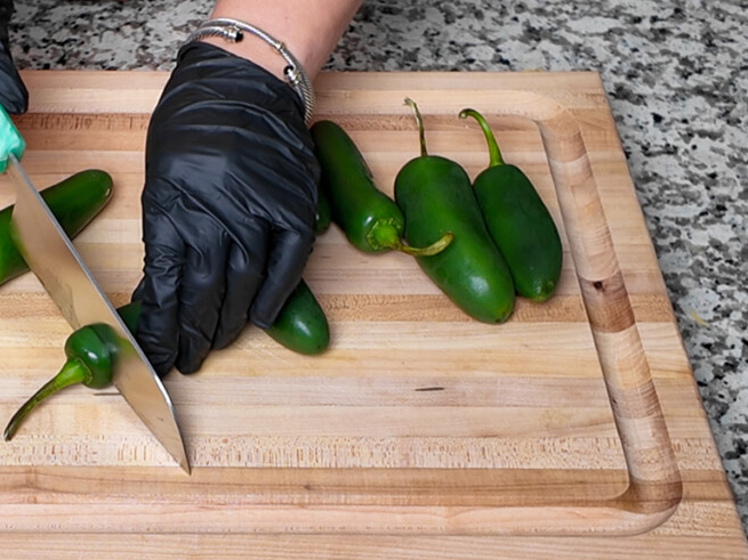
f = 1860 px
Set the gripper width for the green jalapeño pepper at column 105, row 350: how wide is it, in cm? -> 4.2 cm
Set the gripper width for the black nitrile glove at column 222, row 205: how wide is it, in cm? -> 8.7 cm
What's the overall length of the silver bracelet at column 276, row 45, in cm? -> 7.0 cm
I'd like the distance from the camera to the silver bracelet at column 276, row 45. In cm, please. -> 99.3 cm
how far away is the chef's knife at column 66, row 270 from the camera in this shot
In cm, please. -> 93.6 cm
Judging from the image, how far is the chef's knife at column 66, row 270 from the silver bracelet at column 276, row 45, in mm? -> 174 mm
